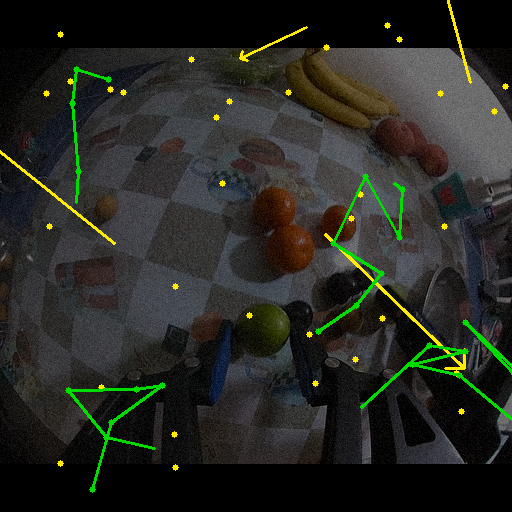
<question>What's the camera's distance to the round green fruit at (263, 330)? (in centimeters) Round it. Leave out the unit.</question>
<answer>10</answer>
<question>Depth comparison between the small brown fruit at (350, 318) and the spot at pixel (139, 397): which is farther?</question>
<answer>small brown fruit at (350, 318)</answer>
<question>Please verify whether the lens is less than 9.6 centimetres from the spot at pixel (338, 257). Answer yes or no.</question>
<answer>no</answer>
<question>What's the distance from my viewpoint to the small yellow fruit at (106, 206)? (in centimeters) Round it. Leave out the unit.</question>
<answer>13</answer>
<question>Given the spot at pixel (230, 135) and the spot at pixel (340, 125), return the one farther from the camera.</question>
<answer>spot at pixel (340, 125)</answer>
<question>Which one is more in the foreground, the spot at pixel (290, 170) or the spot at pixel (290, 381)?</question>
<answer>spot at pixel (290, 381)</answer>
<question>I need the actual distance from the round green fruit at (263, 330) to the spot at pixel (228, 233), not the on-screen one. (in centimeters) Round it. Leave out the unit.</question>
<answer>10</answer>
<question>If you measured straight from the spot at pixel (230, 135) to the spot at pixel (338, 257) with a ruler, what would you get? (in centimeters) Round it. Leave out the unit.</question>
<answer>19</answer>
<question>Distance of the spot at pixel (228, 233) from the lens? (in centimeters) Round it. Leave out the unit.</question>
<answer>17</answer>
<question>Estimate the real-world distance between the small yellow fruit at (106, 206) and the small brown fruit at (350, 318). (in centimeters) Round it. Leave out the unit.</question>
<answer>25</answer>
